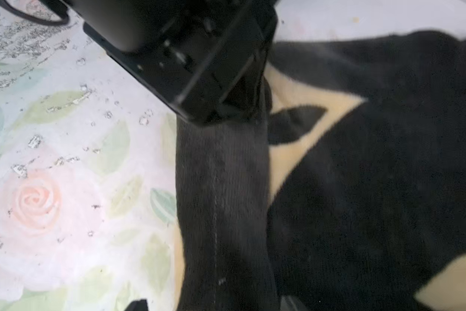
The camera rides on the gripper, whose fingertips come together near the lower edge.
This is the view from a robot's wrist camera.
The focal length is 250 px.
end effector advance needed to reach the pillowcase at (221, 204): 8.2 centimeters
